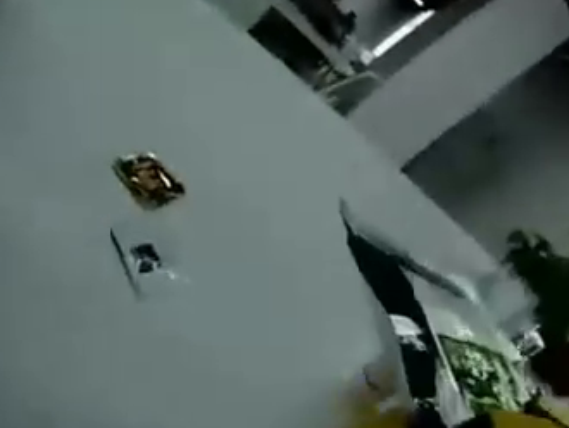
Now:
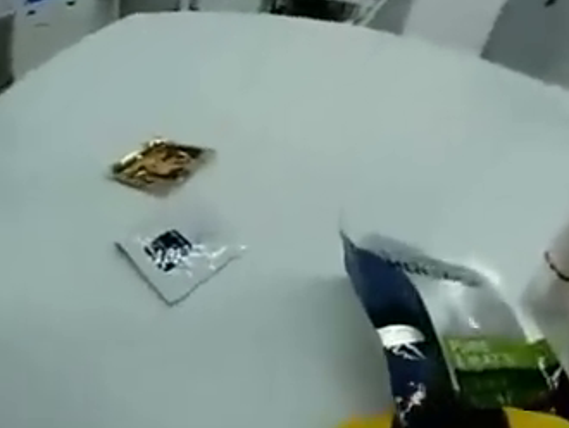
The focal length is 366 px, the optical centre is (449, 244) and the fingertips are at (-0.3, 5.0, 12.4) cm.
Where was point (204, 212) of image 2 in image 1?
[173, 241]
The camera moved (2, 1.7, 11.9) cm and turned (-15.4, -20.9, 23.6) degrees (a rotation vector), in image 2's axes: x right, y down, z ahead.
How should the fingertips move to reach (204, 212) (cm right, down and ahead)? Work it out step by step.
Match in image 1: (173, 241)
Lens distortion: too large to triangulate
Depth ≈ 18.1 cm
Right of the camera ≈ -14.5 cm
Down from the camera ≈ -1.9 cm
Offset = (right, down, depth) - fingertips = (-14.5, -1.9, 18.1) - (-0.3, 5.0, 12.4) = (-14.2, -6.9, 5.7) cm
Between the fingers? no
